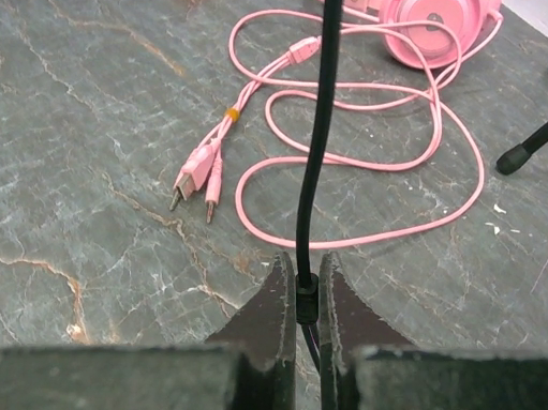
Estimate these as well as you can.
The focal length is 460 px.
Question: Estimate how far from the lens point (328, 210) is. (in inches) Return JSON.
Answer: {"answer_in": 12.5}

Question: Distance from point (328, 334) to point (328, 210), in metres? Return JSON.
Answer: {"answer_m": 0.236}

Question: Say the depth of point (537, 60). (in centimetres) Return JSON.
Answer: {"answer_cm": 56.2}

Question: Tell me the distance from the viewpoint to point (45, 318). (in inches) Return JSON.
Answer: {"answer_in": 9.2}

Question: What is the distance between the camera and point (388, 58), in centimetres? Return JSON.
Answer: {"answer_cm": 47.7}

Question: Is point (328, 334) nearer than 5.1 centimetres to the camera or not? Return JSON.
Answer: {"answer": false}

